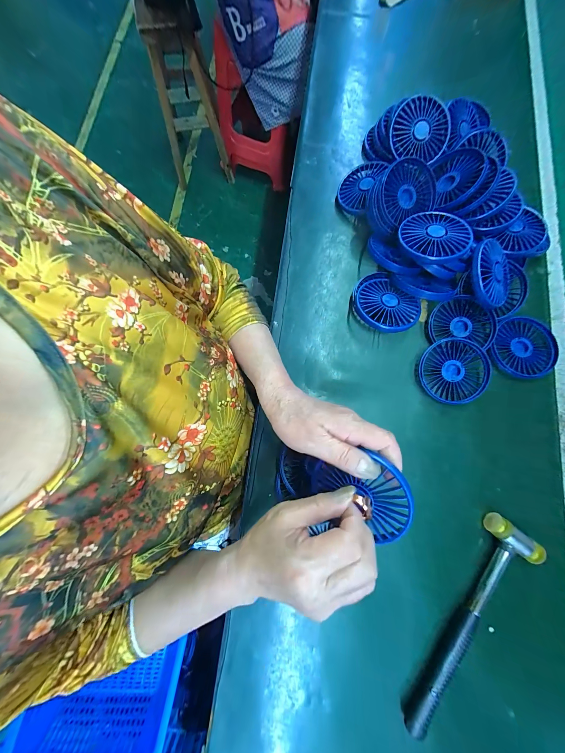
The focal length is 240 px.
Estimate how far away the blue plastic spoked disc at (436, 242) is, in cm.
32.3
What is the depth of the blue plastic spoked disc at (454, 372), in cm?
34.3
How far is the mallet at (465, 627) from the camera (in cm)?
27.7
